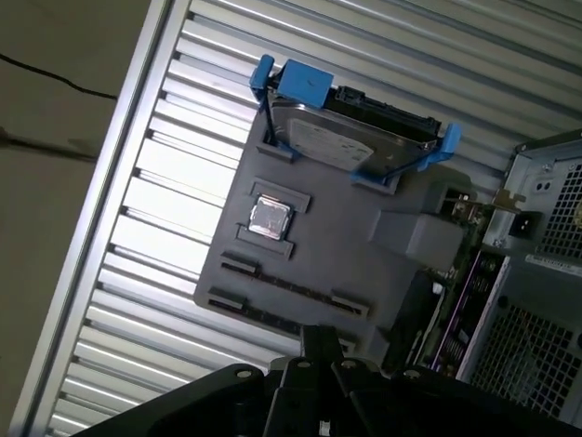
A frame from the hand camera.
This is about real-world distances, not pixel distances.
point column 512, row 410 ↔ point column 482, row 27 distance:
371 mm
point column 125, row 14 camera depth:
1131 mm
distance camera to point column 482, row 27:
349 mm
